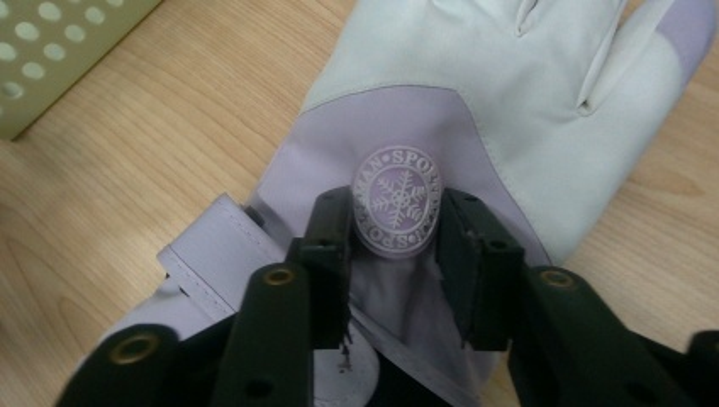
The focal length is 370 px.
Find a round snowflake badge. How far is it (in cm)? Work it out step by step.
Position in the image: (397, 182)
Endpoints: (397, 146), (397, 256)
Span in the image = 256 - 146 = 110 px
True span ≈ 3.0 cm
Distance from the camera = focal length · true span / span in the image = 370 · 3.0 / 110 = 10.1 cm
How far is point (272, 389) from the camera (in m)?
0.046
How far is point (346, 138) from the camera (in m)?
0.103
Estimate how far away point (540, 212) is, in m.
0.122
